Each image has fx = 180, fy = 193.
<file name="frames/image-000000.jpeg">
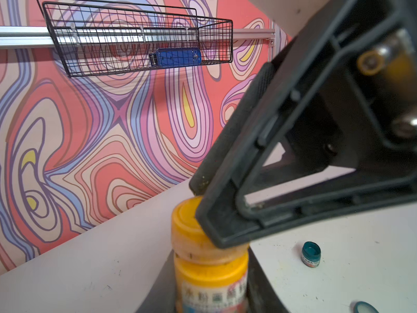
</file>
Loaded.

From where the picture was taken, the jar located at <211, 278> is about 6.4 cm away.
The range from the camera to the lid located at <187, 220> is 7.0 cm.
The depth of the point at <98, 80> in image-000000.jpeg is 44.9 cm.
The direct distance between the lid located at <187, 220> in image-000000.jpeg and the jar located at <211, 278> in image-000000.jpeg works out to 2.1 cm.
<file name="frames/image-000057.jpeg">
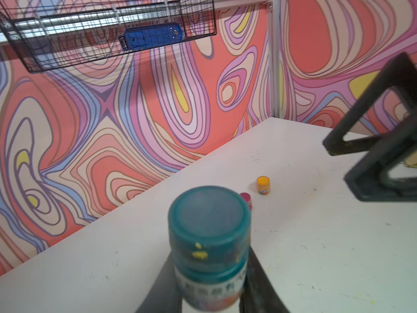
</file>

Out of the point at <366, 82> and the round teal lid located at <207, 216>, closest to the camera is the round teal lid located at <207, 216>.
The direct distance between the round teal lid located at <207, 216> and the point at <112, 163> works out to 54.2 cm.
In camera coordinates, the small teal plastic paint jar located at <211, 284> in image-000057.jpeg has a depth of 6.3 cm.
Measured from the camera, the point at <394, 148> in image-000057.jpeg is 7.9 cm away.
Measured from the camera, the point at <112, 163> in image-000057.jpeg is 52.7 cm away.
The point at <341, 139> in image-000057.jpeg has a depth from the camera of 15.0 cm.
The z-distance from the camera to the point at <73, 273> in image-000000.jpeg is 40.0 cm.
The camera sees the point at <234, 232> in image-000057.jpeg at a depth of 6.1 cm.
